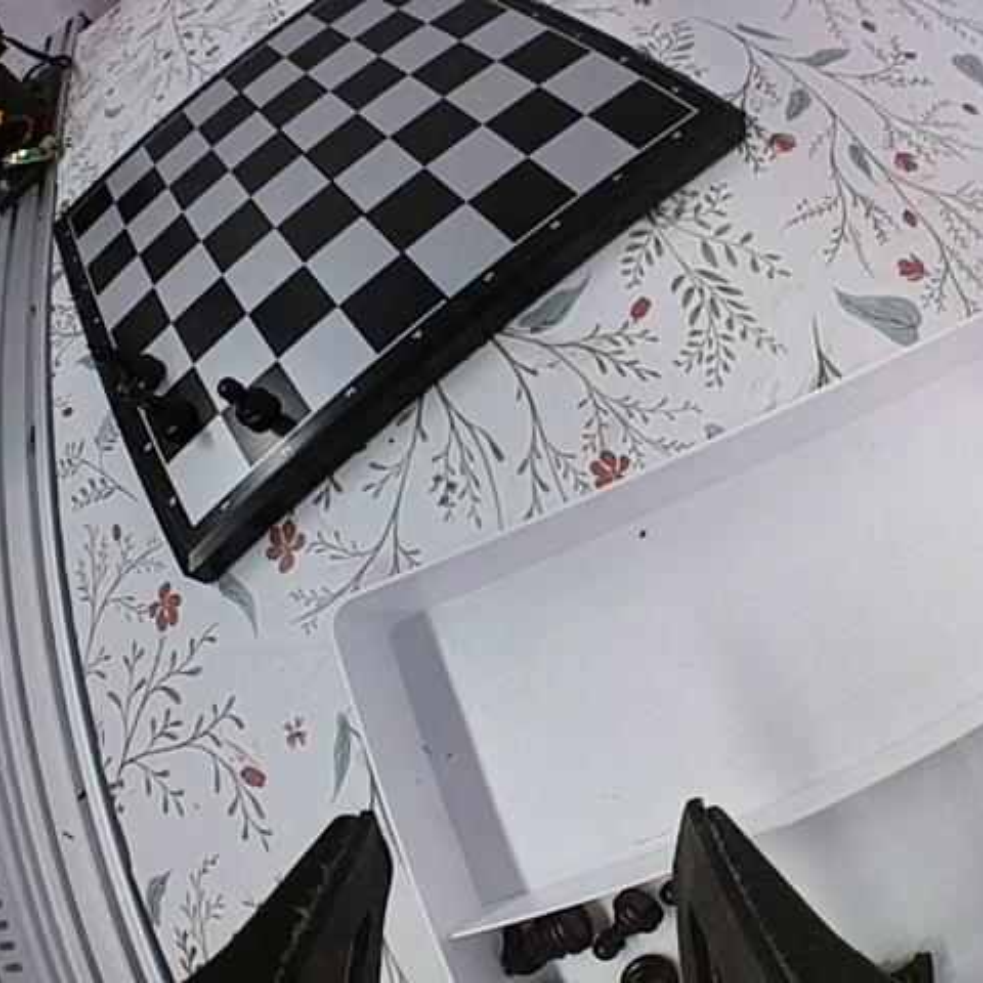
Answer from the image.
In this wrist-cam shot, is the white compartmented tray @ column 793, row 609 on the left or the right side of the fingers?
Right.

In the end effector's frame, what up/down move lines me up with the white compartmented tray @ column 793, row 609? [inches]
Down 1.2 in.

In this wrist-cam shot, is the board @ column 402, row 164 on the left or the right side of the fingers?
Left.

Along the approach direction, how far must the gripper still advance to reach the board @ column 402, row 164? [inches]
9.6 in.

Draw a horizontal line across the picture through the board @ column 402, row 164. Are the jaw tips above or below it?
Below.

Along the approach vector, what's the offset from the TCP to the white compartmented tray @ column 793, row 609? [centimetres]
10.0 cm.

